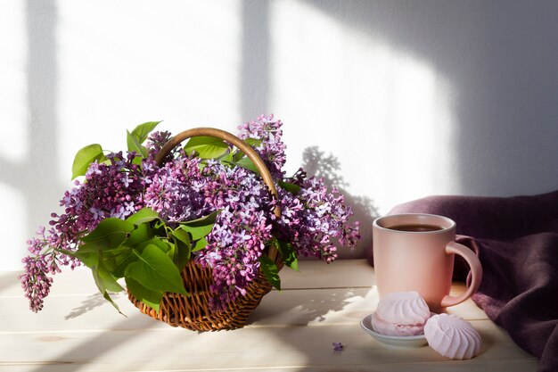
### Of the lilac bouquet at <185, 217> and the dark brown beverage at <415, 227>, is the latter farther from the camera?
yes

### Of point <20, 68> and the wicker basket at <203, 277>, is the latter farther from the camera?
no

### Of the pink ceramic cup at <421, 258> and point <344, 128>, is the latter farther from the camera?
yes

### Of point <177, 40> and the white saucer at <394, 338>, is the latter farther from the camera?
no

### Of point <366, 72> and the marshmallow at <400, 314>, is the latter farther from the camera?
no

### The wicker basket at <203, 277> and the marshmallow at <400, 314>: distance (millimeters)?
204

